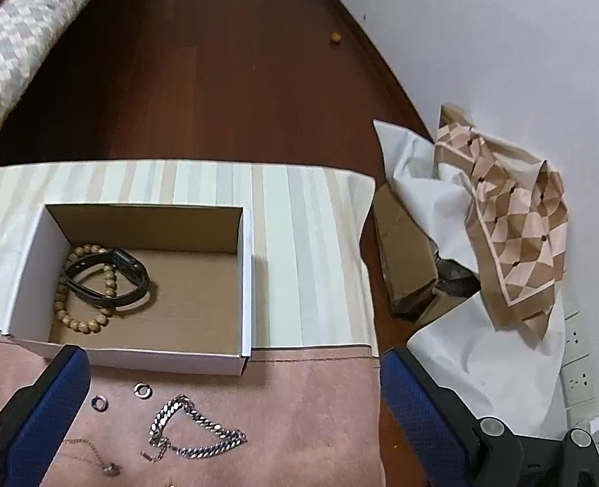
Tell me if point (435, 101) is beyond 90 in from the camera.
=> No
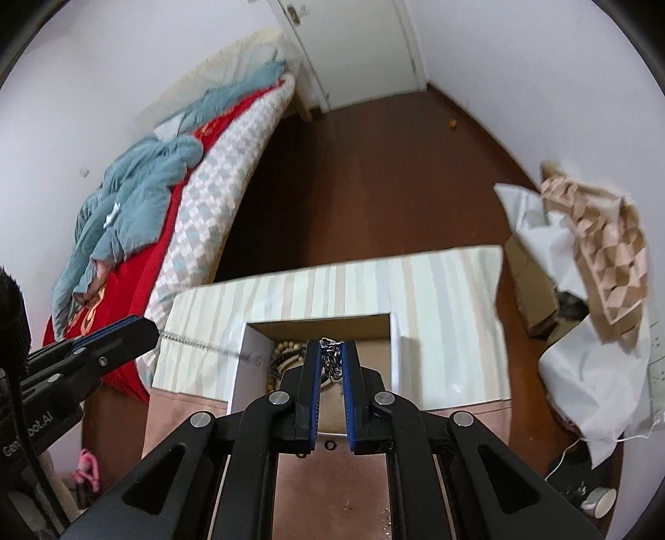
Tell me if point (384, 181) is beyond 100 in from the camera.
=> No
